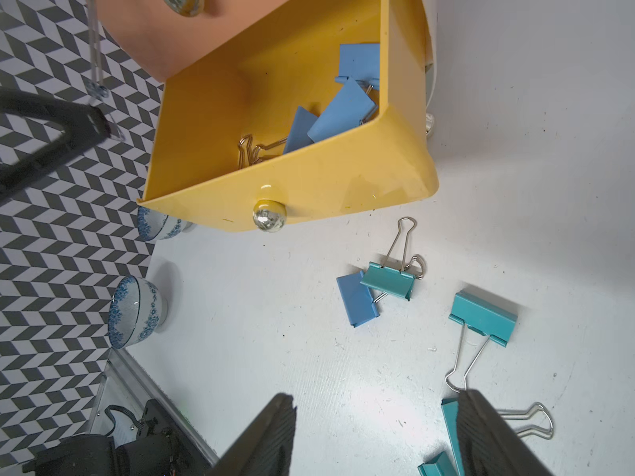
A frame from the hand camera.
* **distance between the surface at x=162, y=262 and the surface at x=576, y=303:** 60.8 centimetres.
* **distance camera to the surface at x=480, y=96:** 24.8 centimetres.
* **the surface at x=46, y=267 vs the surface at x=395, y=38 nearer:** The surface at x=395, y=38.
* **the surface at x=162, y=262 observed depth:** 54.5 centimetres.
* **the surface at x=609, y=428 range from camera:** 15.3 centimetres.
